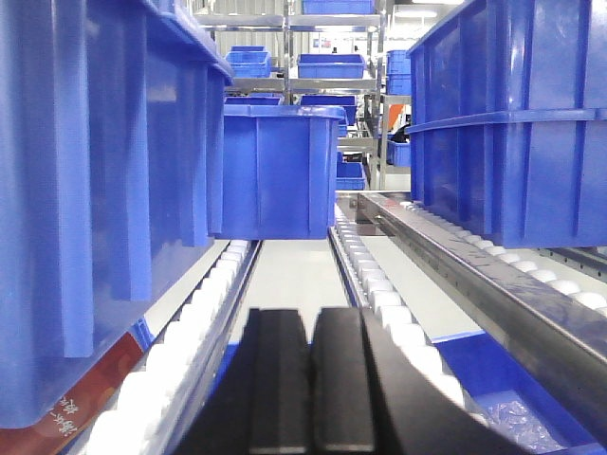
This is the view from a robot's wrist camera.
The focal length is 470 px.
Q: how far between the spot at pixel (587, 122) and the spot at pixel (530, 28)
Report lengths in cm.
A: Roughly 13.3 cm
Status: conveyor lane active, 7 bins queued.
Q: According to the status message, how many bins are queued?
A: 7 bins
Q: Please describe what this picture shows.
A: The picture shows a dark gripper above rails lined with white rollers, with blue plastic bins on both sides and shelves holding more bins in the background.
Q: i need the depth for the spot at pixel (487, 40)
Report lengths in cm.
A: Roughly 58.8 cm
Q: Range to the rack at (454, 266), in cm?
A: Roughly 54.0 cm
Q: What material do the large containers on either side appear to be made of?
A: They appear to be made of plastic.
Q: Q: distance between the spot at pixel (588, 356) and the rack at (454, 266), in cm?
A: Roughly 27.6 cm
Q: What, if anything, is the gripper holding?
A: Nothing visible.
